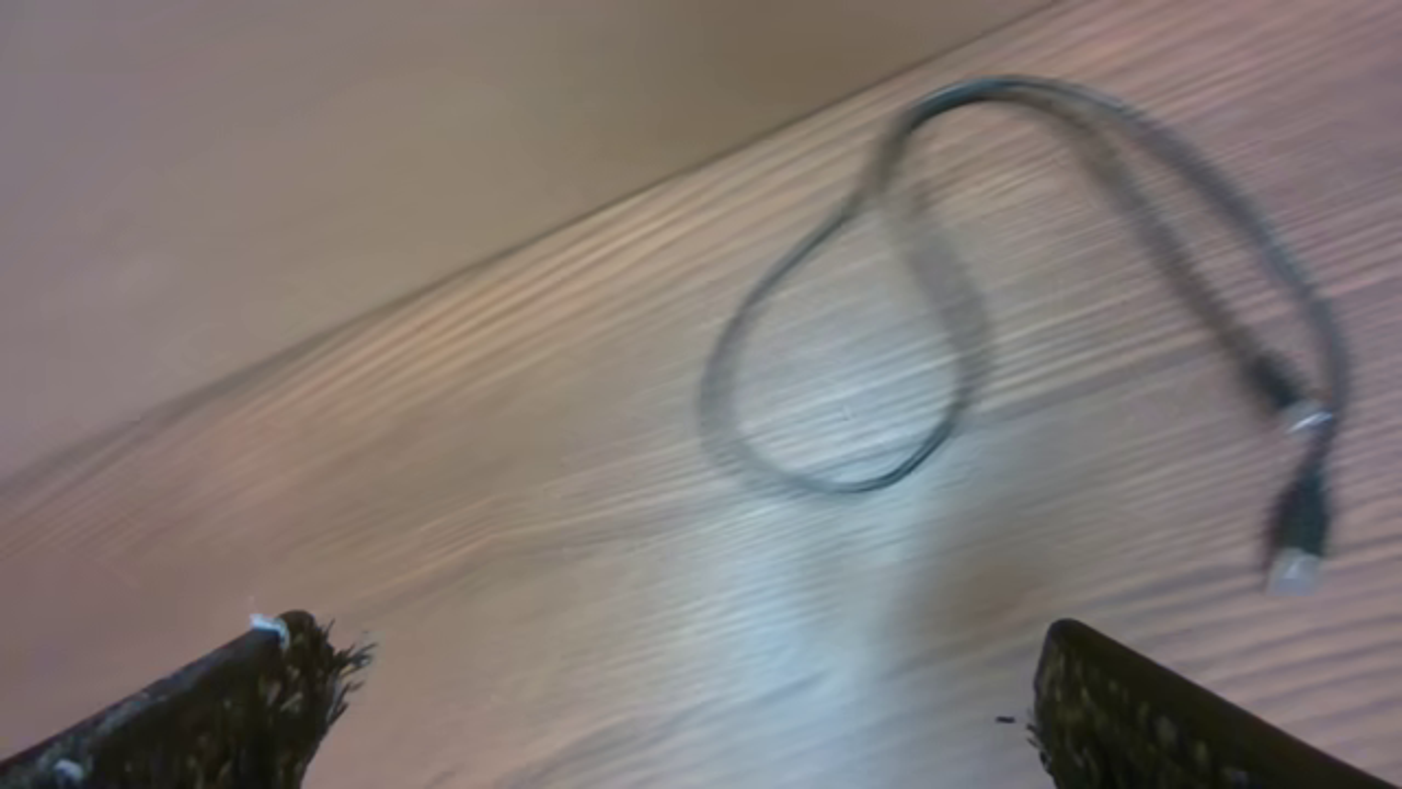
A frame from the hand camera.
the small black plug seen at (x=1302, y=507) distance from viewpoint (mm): 262
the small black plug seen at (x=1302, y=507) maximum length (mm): 46
